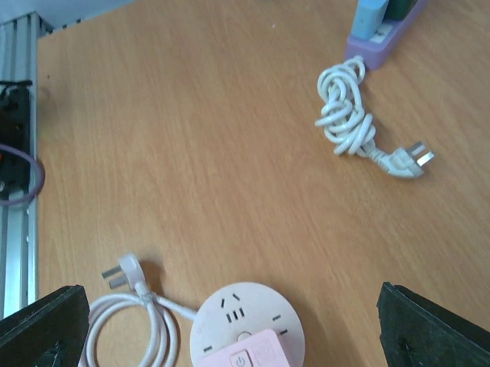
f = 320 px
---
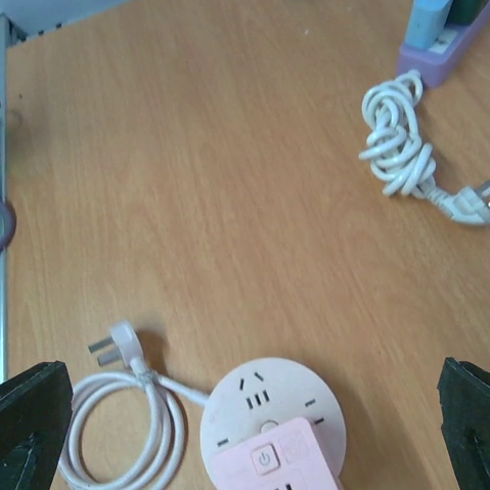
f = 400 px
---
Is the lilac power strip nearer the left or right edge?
right
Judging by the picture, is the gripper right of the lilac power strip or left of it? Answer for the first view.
left
